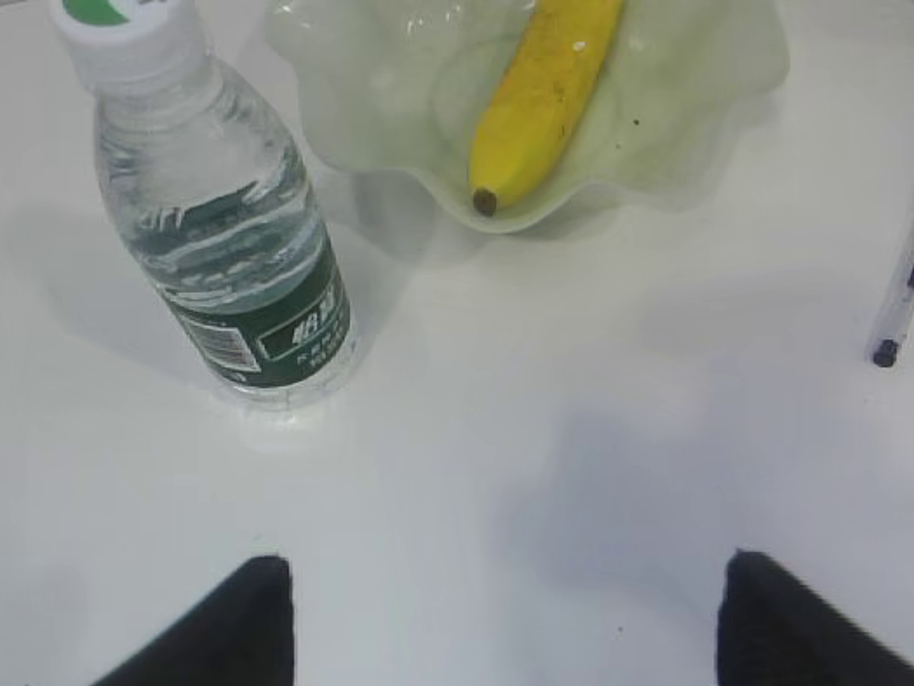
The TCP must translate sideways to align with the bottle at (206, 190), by 0.080 meters to the left.
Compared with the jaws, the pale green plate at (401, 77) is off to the left.
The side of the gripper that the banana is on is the right.
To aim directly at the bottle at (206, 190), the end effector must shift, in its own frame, up.
